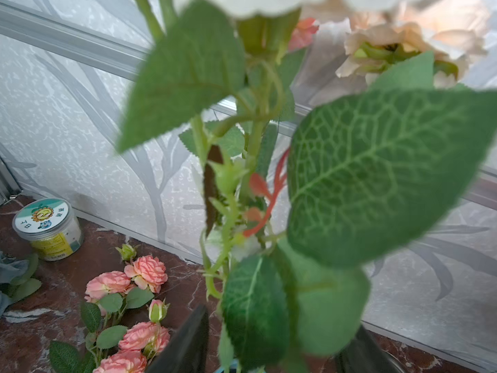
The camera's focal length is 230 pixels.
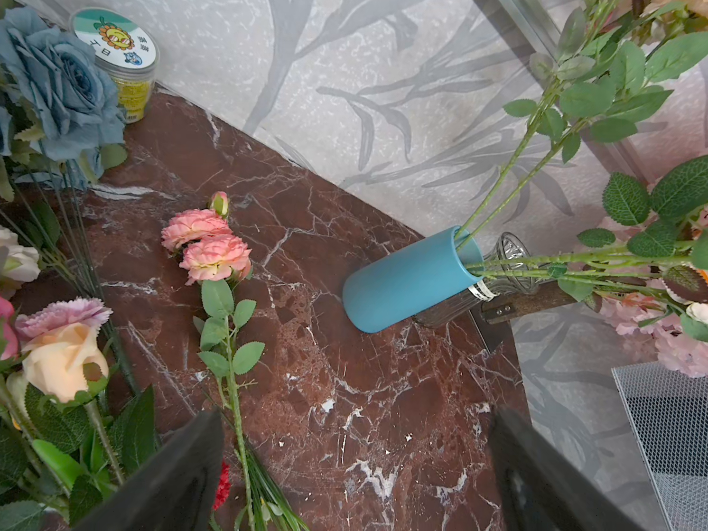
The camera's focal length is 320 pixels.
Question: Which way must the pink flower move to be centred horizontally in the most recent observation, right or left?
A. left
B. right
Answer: B.

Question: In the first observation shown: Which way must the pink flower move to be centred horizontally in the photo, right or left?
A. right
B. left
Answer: A.

